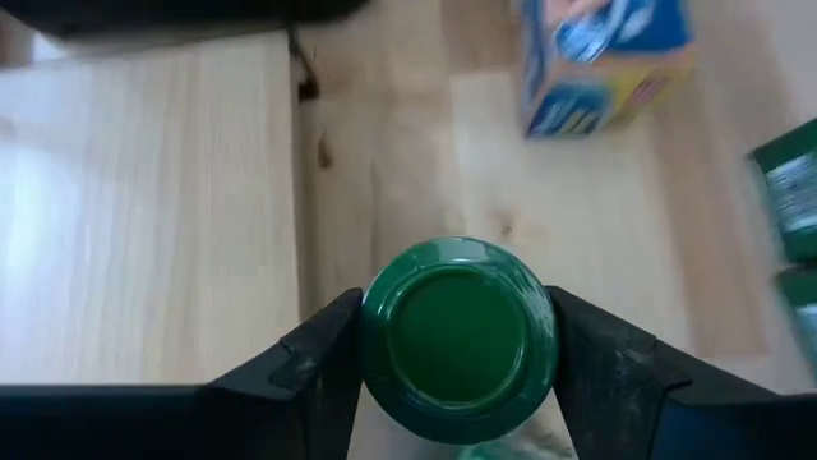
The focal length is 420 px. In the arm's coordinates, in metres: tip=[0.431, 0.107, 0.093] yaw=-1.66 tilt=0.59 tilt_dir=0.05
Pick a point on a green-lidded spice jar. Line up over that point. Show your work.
Green-lidded spice jar: at (784, 157)
Where the gripper would land: (449, 305)
Gap right in the picture ≈ 0.151 m
Gap up in the picture ≈ 0.069 m
Picture right, in the arm's axes = (cos(yaw), sin(yaw)) = (cos(-1.66), sin(-1.66)) = (-0.089, -0.996)
Picture up, in the arm's axes = (-sin(yaw), cos(yaw)) = (0.996, -0.089)
Move = gap right × picture right + gap up × picture up = 0.151 × (-0.089, -0.996) + 0.069 × (0.996, -0.089) = (0.055, -0.157) m
Goal = tip + move = (0.431, 0.107) + (0.055, -0.157) = (0.486, -0.050) m
Length of the move = √(0.055² + (-0.157)²) = 0.166 m
Lined up already (within 0.02 m)? 0.166 ≥ 0.02, so no
